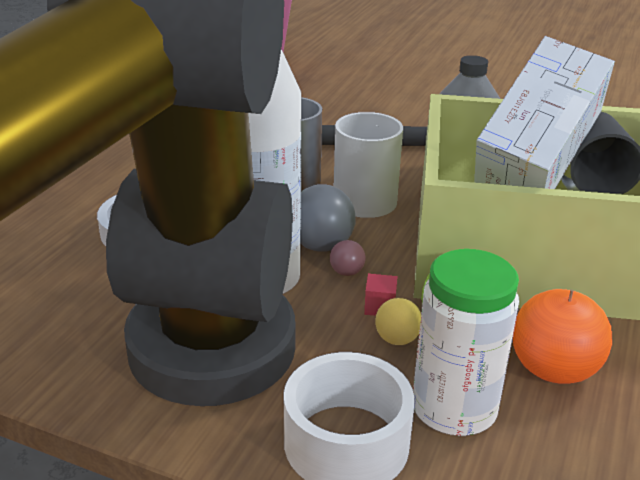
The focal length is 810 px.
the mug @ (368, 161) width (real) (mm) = 69
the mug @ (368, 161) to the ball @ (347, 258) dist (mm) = 127
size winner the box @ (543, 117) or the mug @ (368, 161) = box
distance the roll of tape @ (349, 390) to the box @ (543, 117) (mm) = 284
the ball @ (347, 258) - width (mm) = 33
